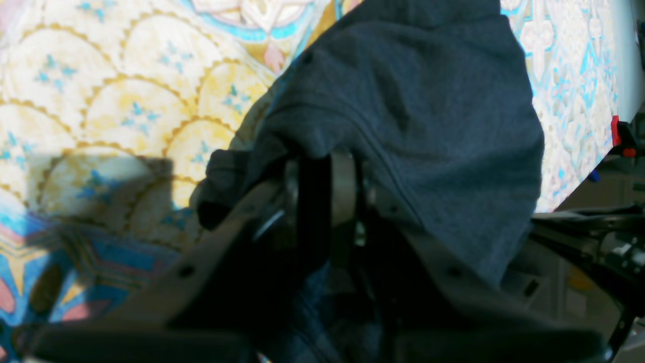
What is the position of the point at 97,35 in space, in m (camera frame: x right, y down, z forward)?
(-0.080, -0.052, 0.094)

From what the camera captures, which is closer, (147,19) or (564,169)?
(147,19)

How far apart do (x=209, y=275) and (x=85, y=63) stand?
9.0 centimetres

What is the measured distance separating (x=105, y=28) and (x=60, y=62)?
1.9cm

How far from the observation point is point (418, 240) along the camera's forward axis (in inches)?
2.93

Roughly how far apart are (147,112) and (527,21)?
1.094ft

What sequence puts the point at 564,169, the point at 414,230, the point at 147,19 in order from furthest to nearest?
1. the point at 564,169
2. the point at 147,19
3. the point at 414,230

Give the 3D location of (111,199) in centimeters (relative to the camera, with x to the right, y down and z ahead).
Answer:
(-8.1, 0.6, 10.1)

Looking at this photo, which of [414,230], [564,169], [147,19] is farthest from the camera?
[564,169]

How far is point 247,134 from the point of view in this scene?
126 mm

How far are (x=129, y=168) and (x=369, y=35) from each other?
122 mm

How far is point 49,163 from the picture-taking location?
0.299ft

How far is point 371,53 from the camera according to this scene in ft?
0.441

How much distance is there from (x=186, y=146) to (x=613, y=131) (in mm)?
704

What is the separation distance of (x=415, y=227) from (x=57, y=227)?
0.120 meters

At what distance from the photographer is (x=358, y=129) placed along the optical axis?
131mm

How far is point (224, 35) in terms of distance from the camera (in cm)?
11.6

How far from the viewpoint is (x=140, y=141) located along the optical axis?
0.104m

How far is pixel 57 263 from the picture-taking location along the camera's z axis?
9.5 cm

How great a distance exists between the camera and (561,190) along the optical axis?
0.371 metres

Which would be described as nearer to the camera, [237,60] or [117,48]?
[117,48]

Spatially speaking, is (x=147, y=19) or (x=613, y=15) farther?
(x=613, y=15)

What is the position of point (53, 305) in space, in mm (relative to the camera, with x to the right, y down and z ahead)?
(-98, 43, 96)
